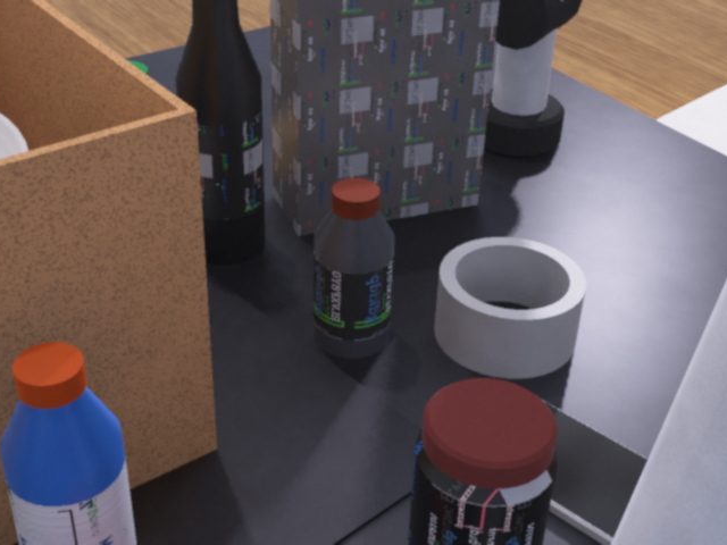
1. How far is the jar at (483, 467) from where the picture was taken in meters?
Approx. 0.424 m
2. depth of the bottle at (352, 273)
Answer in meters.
Approx. 0.673 m
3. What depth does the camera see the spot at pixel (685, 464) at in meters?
Approx. 0.260 m
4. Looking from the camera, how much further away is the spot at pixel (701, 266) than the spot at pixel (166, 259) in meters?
Approx. 0.277 m
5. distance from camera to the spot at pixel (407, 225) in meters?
Approx. 0.852 m
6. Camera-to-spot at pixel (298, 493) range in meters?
Approx. 0.605 m
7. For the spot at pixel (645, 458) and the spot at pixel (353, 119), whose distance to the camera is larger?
The spot at pixel (353, 119)
